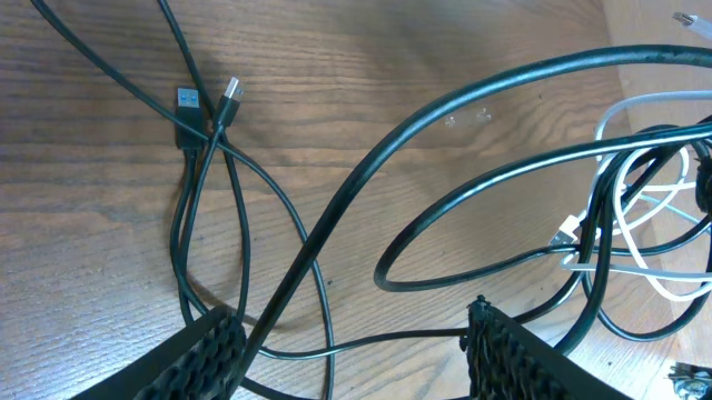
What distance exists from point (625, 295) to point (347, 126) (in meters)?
0.575

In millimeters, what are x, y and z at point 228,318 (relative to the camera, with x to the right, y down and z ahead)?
(-33, 30, 92)

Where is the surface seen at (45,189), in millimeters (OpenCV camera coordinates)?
(-164, -6, 187)

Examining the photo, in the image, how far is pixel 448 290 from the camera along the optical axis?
351 mm

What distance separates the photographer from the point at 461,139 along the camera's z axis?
0.391m

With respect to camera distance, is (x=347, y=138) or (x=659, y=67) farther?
(x=659, y=67)

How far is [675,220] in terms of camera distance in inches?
26.59

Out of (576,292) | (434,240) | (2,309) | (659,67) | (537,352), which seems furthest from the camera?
(659,67)

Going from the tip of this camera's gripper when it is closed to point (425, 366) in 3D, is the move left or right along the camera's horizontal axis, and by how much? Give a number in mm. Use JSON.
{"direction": "right", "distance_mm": 61}

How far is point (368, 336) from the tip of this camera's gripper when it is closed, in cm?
21.1

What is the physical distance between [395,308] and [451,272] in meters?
0.078

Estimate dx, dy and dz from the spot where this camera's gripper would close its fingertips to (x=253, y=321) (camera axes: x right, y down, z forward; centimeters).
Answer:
(-6.9, 4.7, 14.4)

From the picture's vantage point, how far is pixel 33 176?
18.6 centimetres

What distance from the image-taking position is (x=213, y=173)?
0.238 m

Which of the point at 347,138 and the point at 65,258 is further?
the point at 347,138

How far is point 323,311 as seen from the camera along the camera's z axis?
0.270 metres

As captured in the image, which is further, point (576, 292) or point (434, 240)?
point (576, 292)

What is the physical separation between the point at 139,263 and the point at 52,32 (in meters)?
0.137

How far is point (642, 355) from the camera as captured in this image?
1.958 ft

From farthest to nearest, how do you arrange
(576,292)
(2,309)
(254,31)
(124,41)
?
(576,292) → (254,31) → (124,41) → (2,309)

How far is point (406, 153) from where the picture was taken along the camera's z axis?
0.342m

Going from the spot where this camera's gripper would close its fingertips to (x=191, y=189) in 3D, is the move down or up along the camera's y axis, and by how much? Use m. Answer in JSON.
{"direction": "up", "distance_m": 0.041}

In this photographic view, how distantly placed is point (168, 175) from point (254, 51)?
11.1cm

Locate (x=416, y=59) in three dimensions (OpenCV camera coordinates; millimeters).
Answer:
(59, -144, 367)

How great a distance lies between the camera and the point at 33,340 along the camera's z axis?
17.8cm

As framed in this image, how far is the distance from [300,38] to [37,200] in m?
0.207
